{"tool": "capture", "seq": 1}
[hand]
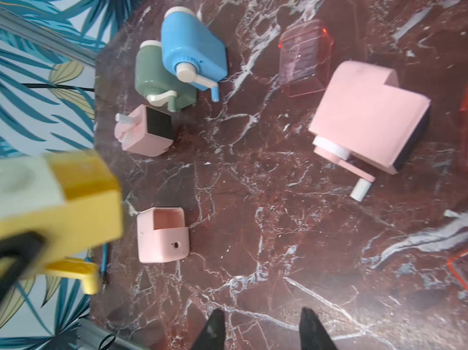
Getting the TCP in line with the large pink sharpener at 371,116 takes 8 centimeters right and 6 centimeters up.
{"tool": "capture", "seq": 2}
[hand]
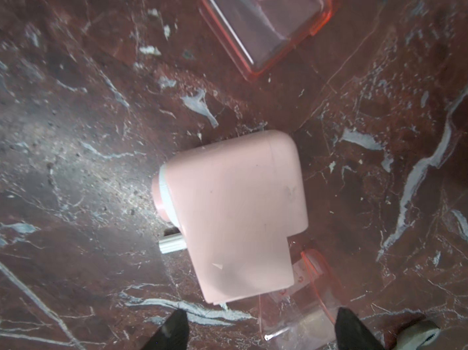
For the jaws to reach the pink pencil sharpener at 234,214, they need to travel 1 centimeter left, 3 centimeters up and 3 centimeters forward.
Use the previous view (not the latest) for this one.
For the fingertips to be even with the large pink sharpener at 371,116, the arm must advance 11 centimeters.
